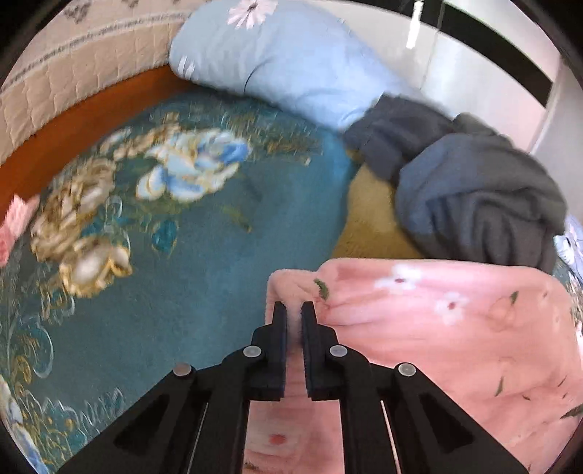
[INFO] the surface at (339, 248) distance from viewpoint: 8 inches
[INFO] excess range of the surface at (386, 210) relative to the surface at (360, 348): 3 inches
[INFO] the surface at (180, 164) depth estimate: 11 inches
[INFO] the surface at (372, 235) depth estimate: 8 inches
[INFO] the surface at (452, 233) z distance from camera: 7 inches
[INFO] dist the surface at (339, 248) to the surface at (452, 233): 4 inches
